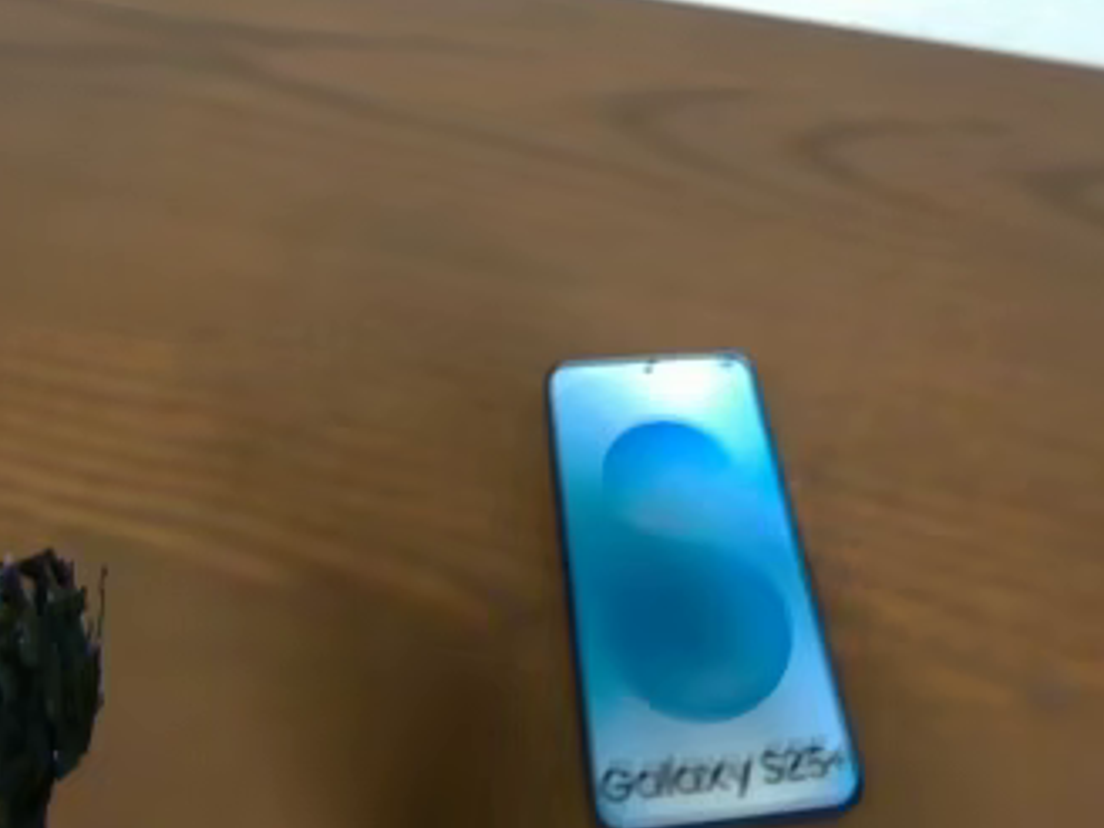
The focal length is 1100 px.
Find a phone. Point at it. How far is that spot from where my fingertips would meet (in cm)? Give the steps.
Where the fingertips would meet: pixel (593, 667), depth: about 9.5 cm
Phone: pixel (711, 701), depth: about 30.8 cm
Ahead = object depth - fingertip depth = 30.8 - 9.5 = 21.3 cm
Right of the fingertips: about 3.1 cm
Down from the fingertips: about 8.5 cm
Distance = sqrt(ahead^2 + right^2 + down^2) = sqrt(21.3^2 + 3.1^2 + 8.5^2) = 23.1 cm
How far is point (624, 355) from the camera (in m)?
0.404
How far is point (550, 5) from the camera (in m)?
0.559
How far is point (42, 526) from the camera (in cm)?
33.7
